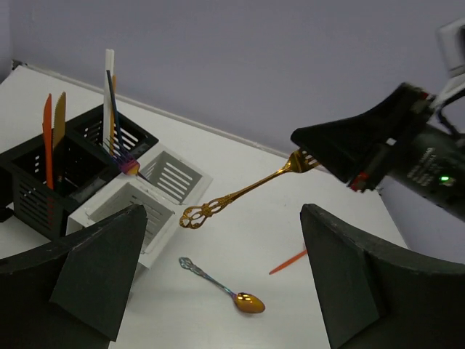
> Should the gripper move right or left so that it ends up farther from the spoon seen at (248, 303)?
left
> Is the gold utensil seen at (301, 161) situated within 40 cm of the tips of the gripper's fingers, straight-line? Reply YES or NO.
YES
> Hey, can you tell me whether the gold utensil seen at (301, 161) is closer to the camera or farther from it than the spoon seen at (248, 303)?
closer
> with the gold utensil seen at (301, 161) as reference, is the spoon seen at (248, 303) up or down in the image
down
